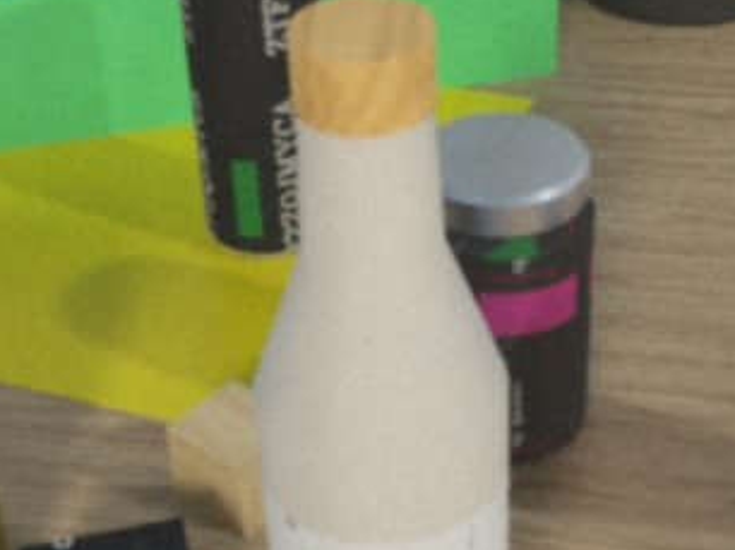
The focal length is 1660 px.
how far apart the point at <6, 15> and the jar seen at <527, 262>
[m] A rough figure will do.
0.31
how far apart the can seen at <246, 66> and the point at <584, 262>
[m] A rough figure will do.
0.16
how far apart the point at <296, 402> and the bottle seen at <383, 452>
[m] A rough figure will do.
0.02
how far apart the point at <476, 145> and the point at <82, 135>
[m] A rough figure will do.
0.28
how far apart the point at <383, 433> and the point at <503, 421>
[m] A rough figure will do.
0.03
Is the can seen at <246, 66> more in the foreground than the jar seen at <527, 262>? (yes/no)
no
